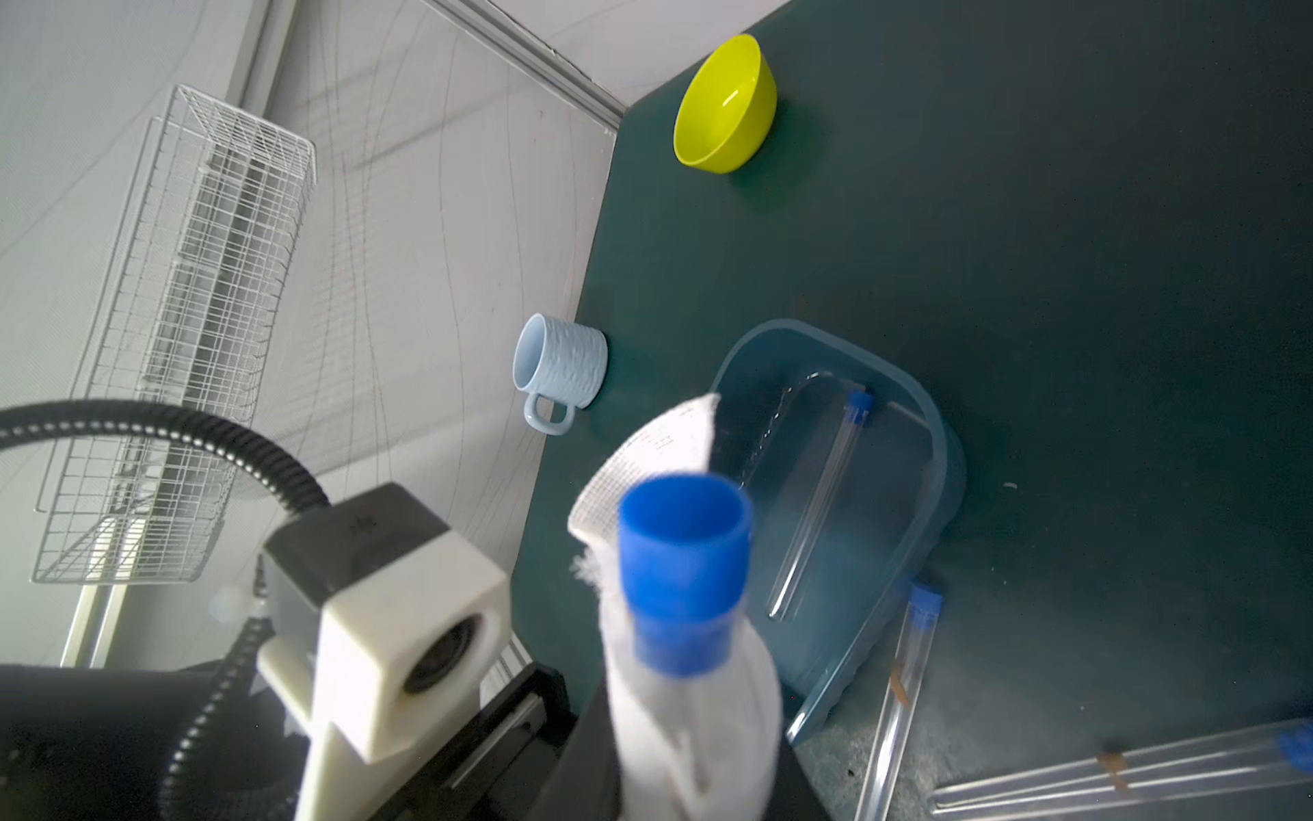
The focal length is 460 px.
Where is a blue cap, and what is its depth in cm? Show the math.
Pixel: (686, 514)
Edge pixels: (621, 575), (747, 575)
Size in pixels = 747 - 621 = 126 px
True size ≈ 1.7 cm
Depth = focal length × true size / size in pixels = 460 × 1.7 / 126 = 6.2 cm
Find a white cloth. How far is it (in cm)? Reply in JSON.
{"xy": [736, 767], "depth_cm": 6.4}
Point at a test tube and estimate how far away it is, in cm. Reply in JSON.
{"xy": [859, 406], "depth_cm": 30.8}
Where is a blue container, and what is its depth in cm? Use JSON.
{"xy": [790, 374], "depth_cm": 34.8}
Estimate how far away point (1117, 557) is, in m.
0.205
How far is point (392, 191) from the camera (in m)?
0.564
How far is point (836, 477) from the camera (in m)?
0.312
